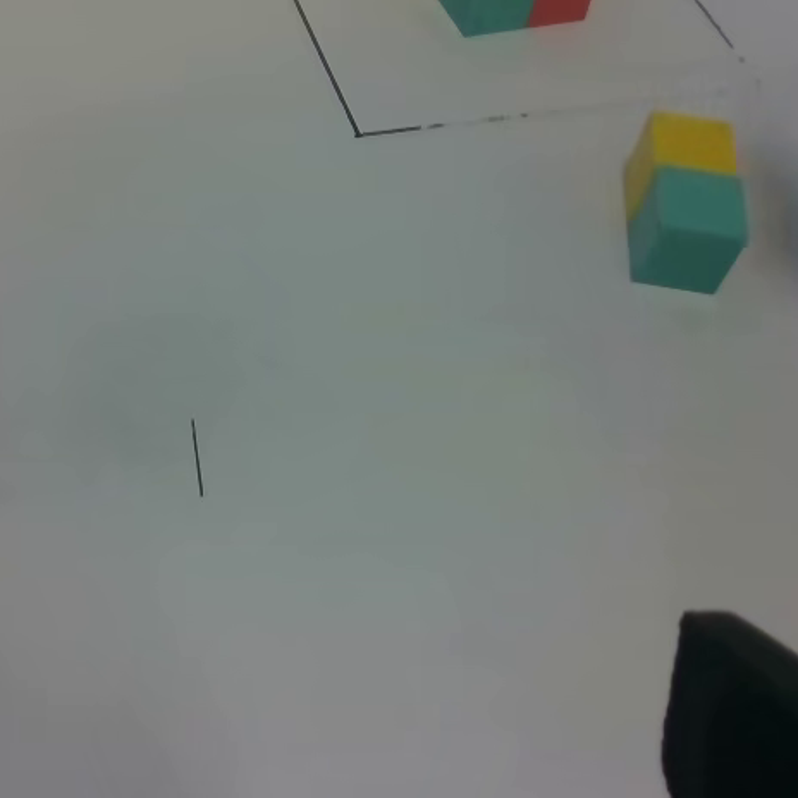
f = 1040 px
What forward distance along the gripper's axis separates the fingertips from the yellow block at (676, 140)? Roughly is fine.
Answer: 0.40 meters
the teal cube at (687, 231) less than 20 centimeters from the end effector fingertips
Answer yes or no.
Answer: No
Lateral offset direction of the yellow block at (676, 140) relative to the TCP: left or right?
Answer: Right
